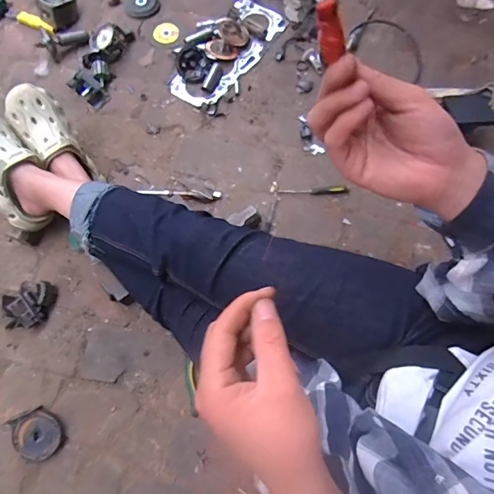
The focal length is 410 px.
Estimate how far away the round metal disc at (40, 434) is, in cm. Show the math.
Opposite edges: (13, 447), (63, 422)
Real span ≈ 10.2 cm
Apparent span = sqrt((63 - 13)^2 + (447 - 422)^2) = 56 px
Distance from the camera = focal length * real span / apparent span = 410 * 10.2 / 56 = 74.7 cm
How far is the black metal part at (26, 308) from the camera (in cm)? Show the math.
Opposite edges: (1, 301), (56, 301)
Real span ≈ 11.0 cm
Apparent span = 56 - 1 = 55 px
Distance from the camera = focal length * real span / apparent span = 410 * 11.0 / 55 = 82.0 cm
